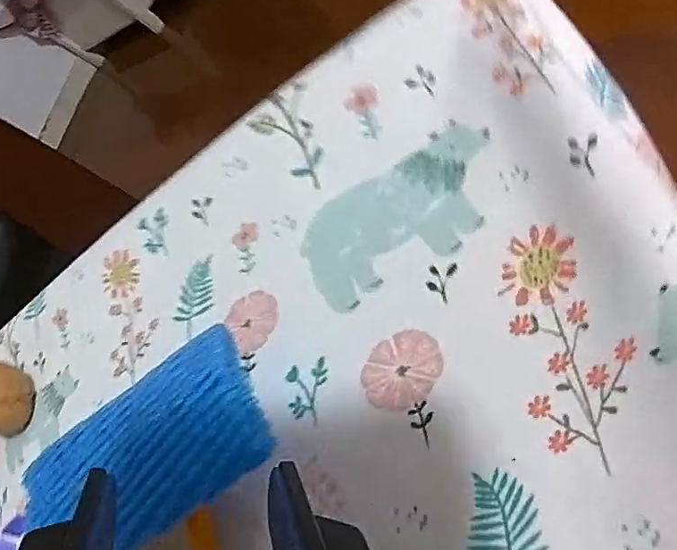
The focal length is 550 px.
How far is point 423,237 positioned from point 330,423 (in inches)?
2.28

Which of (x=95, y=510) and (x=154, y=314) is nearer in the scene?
(x=95, y=510)

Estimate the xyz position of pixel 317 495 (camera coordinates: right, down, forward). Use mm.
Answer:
(-4, 59, 141)

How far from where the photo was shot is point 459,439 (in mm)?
127

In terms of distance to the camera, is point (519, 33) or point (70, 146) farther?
point (70, 146)

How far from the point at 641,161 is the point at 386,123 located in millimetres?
83

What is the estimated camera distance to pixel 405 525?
125 millimetres

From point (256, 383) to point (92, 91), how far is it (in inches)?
75.90

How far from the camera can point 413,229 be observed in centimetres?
15.8

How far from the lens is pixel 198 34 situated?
1445 millimetres

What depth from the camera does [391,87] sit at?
17.7 cm

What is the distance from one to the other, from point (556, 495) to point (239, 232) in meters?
0.136

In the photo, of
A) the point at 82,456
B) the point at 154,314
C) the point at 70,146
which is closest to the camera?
the point at 82,456

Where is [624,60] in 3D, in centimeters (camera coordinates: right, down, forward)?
(44.1, -31.8, 69.2)

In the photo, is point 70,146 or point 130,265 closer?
point 130,265

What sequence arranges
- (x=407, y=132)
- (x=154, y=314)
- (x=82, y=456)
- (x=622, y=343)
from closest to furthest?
(x=622, y=343) < (x=82, y=456) < (x=407, y=132) < (x=154, y=314)

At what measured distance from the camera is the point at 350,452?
141mm

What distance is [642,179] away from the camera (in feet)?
0.390

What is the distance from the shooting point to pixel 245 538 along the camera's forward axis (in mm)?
146

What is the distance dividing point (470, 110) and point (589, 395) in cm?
8.9

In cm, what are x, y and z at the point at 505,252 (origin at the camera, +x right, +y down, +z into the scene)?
(4.4, -0.7, 14.0)

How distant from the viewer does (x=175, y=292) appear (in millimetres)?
203

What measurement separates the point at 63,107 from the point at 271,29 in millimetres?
967
